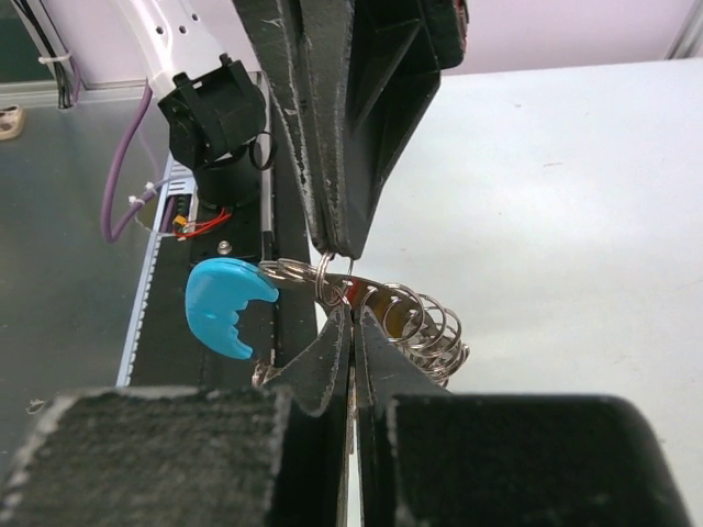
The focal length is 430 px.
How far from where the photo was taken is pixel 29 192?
1.623 ft

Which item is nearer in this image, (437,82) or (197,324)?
(437,82)

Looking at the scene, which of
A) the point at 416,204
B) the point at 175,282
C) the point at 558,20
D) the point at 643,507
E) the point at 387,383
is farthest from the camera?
the point at 558,20

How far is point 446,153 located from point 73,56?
0.554 m

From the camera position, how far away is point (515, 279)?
1.351ft

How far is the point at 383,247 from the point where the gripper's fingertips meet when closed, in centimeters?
29.4

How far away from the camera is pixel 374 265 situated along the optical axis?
42.4 cm

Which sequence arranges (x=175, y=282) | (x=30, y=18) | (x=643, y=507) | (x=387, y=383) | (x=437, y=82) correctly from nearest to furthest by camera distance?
(x=643, y=507) → (x=387, y=383) → (x=437, y=82) → (x=175, y=282) → (x=30, y=18)

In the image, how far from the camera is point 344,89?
0.117 metres

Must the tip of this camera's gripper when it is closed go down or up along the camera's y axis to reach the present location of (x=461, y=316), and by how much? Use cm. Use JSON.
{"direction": "down", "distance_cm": 2.8}

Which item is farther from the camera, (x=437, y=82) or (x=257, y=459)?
(x=437, y=82)

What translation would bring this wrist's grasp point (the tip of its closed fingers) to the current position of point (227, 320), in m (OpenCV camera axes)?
(-0.057, 0.007, 0.044)

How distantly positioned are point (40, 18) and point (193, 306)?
0.616 metres

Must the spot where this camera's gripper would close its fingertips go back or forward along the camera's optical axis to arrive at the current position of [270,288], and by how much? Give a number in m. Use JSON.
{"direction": "forward", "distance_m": 0.024}

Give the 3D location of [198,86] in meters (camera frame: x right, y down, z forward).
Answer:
(-0.136, -0.155, 0.367)

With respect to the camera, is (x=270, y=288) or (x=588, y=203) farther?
(x=588, y=203)

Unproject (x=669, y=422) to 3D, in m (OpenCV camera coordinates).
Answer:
(0.238, 0.118, 0.323)

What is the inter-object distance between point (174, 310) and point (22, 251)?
0.193m

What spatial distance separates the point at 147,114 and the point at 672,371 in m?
0.682

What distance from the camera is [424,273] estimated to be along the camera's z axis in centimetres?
41.7

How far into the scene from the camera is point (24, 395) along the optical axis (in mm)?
335

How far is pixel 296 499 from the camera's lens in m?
0.042

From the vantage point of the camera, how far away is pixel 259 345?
1.184 feet

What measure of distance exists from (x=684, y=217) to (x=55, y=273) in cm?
66.2

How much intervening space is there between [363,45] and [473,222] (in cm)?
35.0

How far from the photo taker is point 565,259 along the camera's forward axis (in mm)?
429

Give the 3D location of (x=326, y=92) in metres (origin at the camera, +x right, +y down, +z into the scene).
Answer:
(-0.008, -0.048, 0.118)
